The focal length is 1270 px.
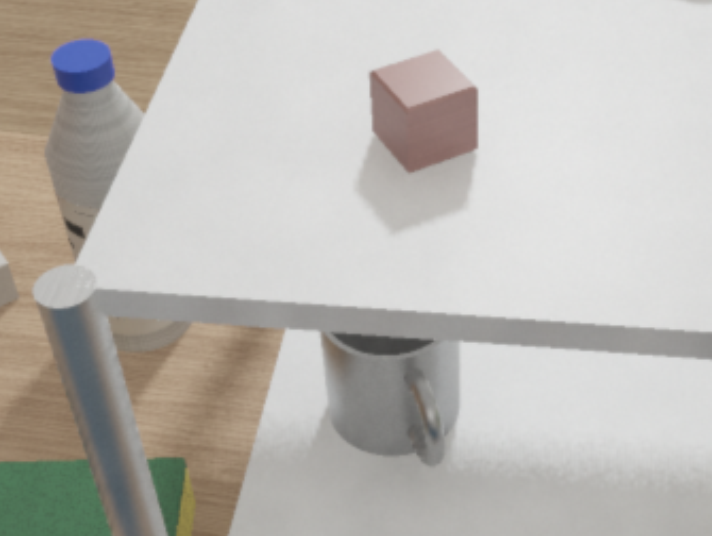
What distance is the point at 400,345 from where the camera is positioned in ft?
2.40

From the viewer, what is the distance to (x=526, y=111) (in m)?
0.48

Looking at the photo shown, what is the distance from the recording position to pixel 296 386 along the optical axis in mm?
729

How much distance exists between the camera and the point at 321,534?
653 millimetres

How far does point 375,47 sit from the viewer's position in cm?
51.2

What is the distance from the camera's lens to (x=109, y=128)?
26.73 inches
